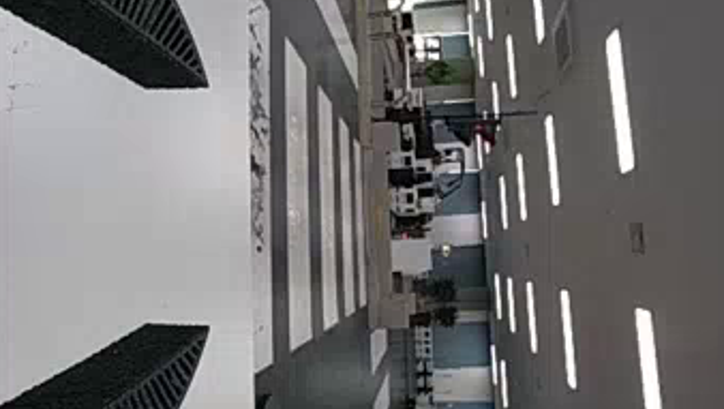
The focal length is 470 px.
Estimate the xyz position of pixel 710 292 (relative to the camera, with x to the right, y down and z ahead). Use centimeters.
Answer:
(217.9, 55.0, 283.4)

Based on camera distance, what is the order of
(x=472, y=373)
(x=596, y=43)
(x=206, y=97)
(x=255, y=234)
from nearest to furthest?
(x=206, y=97) < (x=255, y=234) < (x=596, y=43) < (x=472, y=373)

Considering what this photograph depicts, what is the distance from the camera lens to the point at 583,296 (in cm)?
534.0

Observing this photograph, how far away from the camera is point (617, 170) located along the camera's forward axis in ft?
13.713

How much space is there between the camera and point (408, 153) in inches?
368.41

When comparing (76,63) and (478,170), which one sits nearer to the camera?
(76,63)

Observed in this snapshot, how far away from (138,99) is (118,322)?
0.655 ft

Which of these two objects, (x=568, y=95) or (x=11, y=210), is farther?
(x=568, y=95)

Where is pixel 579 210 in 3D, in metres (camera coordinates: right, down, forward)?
(2.546, 0.075, 5.370)

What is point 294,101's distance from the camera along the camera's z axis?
11.637 feet

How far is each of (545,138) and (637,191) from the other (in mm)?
3172

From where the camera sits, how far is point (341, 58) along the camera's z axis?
18.166ft

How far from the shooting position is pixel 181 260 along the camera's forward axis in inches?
19.28

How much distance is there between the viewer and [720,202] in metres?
2.694

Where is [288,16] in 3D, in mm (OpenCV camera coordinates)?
(-555, -1421, 3505)

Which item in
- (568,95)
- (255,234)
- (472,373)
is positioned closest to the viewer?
(255,234)

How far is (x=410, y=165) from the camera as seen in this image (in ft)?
30.641

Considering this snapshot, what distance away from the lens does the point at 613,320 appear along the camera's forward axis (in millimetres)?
4469

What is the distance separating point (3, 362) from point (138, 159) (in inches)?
7.83

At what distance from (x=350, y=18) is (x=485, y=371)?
842.9 centimetres

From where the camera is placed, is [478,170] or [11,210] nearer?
[11,210]

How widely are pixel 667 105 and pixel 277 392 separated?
3310mm

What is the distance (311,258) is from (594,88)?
3342mm
